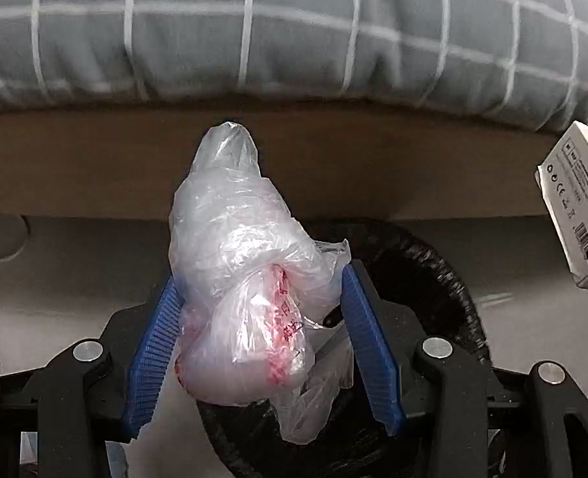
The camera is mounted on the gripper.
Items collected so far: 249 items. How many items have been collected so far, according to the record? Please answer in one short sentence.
According to the record, 249 items have been collected so far.

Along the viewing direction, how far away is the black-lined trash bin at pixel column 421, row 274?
39.7 cm

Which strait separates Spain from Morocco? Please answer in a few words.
The Strait of Gibraltar

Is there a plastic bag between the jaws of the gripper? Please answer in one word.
Yes

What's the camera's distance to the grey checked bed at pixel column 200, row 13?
13.7 cm

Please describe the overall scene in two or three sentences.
A gripper with two jaws is positioned around a bundled, translucent plastic bag with red markings, above a round bin with a black lining. Behind it is a wooden edge with grey fabric patterned in white lines above it. Part of a white box with dark printing is visible at the right side.

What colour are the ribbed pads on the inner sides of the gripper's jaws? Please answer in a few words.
They are blue.

